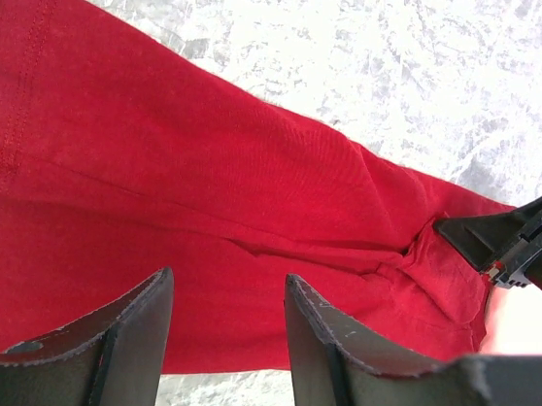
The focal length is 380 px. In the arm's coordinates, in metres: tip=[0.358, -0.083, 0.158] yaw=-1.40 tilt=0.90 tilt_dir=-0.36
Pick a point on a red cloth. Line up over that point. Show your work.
Red cloth: at (101, 162)
Spot straight below the gripper: (130, 236)
Gap right in the picture: about -0.019 m
Gap up in the picture: about 0.050 m
Picture right, in the arm's axes = (cos(yaw), sin(yaw)) = (cos(-1.40), sin(-1.40)) = (0.170, -0.985)
Picture up, in the arm's axes = (-sin(yaw), cos(yaw)) = (0.985, 0.170)
Move = gap right * picture right + gap up * picture up = -0.019 * (0.170, -0.985) + 0.050 * (0.985, 0.170) = (0.046, 0.027) m
Target = tip + move = (0.358, -0.083) + (0.046, 0.027) = (0.404, -0.056) m
Length of the move = sqrt(0.046^2 + 0.027^2) = 0.053 m
Lined up already (within 0.02 m)? 0.053 >= 0.02, so no
